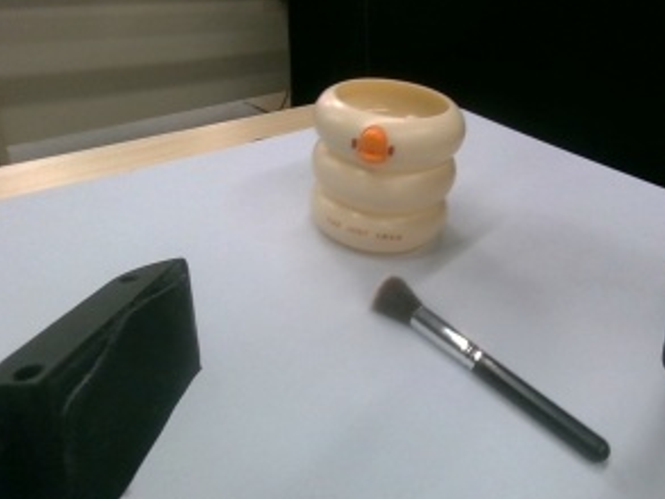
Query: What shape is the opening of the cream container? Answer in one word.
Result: Round
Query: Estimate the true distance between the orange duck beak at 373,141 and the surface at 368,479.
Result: about 18.1 centimeters
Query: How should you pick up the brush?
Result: Grip it gently by the handle so the bristles aren't crushed.
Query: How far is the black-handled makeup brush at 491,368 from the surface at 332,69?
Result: about 136.5 centimeters
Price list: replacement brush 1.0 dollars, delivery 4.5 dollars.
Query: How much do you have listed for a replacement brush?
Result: A replacement brush is listed at 1.0 dollars.
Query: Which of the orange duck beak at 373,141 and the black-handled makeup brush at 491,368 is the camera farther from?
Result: the orange duck beak
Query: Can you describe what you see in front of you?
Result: A cream container with an orange beak stands on a pale tabletop, with a black-handled makeup brush lying in front of it.
